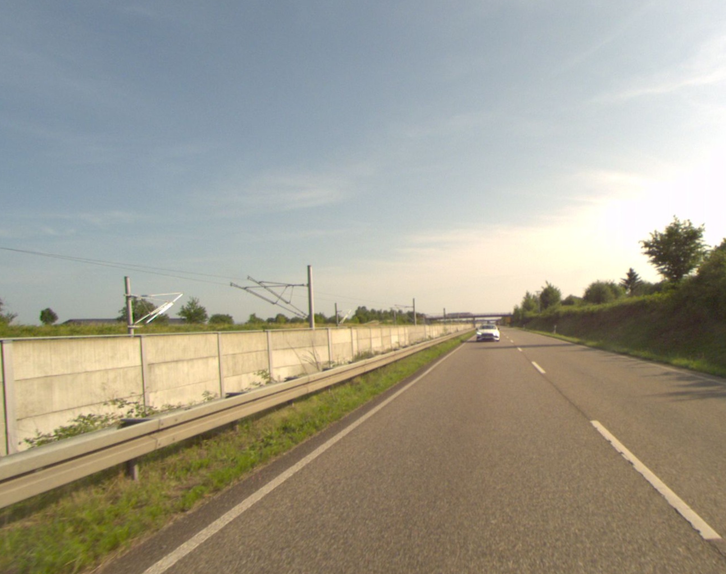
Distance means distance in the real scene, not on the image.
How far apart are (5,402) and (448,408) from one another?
37.9ft

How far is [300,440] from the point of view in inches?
295

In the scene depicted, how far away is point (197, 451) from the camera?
7.14 m

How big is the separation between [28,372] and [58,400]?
1223 millimetres

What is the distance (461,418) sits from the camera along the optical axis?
341 inches

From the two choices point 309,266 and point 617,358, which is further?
point 309,266

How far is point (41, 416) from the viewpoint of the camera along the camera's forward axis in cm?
1615

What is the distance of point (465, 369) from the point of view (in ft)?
58.5

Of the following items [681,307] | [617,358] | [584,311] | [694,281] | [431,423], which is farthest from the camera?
[584,311]

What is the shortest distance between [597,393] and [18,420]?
1456 cm

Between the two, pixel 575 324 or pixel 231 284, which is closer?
pixel 231 284

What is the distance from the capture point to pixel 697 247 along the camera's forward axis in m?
30.4

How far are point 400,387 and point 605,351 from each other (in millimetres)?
11019

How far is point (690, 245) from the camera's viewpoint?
3057cm

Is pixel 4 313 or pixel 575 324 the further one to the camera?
pixel 4 313

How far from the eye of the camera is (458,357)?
23697mm

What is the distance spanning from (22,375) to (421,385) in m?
10.3

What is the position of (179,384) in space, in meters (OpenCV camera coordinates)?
(-6.61, 3.84, 21.93)

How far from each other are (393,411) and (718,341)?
1468 centimetres

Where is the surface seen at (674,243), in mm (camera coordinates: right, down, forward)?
(20924, -3093, 30628)

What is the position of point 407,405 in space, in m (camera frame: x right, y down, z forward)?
(1.02, 2.47, 10.62)

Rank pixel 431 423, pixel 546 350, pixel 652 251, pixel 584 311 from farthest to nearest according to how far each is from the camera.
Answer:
pixel 584 311 → pixel 652 251 → pixel 546 350 → pixel 431 423

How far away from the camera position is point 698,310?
23247 mm
